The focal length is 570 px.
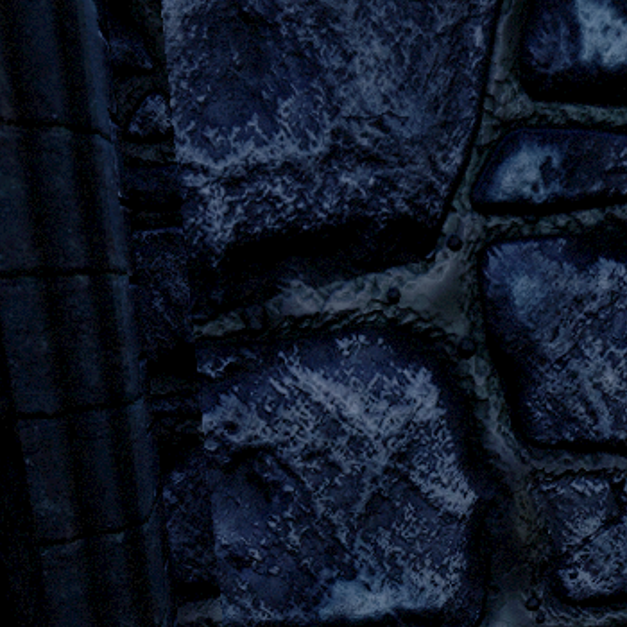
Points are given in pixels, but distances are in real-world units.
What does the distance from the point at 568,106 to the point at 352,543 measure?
1097 mm

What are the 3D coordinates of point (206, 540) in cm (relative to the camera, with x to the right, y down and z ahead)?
(-30, 65, 155)

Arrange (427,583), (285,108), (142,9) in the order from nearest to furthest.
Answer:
(285,108) → (427,583) → (142,9)

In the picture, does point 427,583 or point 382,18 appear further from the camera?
point 427,583

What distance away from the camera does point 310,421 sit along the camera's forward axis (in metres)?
1.31

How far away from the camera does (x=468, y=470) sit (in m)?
1.35

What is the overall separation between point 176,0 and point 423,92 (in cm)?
53

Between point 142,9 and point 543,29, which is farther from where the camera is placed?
point 142,9

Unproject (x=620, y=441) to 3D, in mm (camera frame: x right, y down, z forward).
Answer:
(750, 319, 1377)

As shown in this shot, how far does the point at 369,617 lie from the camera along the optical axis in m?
1.35

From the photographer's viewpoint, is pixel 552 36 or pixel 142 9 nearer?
pixel 552 36

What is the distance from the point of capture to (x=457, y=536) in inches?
53.4

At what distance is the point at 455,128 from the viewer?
4.26ft

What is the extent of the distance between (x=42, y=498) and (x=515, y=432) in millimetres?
1045

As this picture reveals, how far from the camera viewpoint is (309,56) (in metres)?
1.26

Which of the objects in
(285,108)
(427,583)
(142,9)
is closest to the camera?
(285,108)

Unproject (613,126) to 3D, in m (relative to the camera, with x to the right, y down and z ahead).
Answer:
(0.65, -0.39, 1.33)

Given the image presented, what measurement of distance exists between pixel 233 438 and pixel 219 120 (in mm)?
682

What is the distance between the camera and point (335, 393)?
131cm

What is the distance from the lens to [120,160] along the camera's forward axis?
145 centimetres

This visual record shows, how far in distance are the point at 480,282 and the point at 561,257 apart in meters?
0.19

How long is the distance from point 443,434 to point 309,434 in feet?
1.05

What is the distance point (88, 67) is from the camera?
786mm
